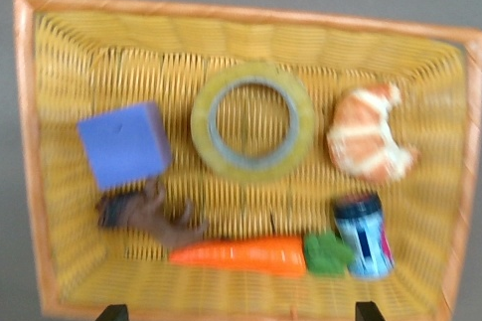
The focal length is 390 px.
Relative to the brown wicker basket at <94, 55>, is steering to the right a move toward or away from it?
1) toward
2) away from
2
Which side of the tape would I tap, right or left as seen in the image, to move it closer to the croissant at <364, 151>?
1) left
2) right
1
Does a band rising from the image's bottom edge touch the carrot before it touches the croissant?
1) no
2) yes
2
